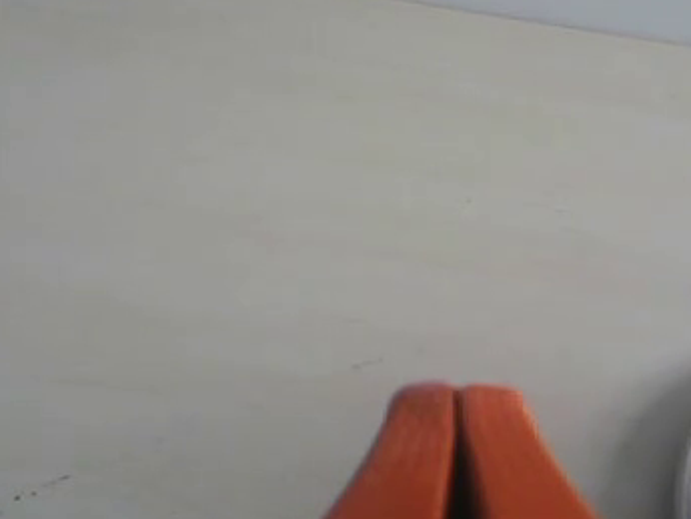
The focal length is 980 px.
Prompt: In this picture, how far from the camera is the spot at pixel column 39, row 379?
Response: 36.3 centimetres

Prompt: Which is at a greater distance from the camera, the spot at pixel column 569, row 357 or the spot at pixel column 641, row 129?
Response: The spot at pixel column 641, row 129

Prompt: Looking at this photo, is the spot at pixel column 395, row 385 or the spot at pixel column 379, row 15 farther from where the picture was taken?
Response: The spot at pixel column 379, row 15

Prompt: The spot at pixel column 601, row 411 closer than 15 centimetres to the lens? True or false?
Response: False

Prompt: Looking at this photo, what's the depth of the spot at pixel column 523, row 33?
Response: 63.7 centimetres

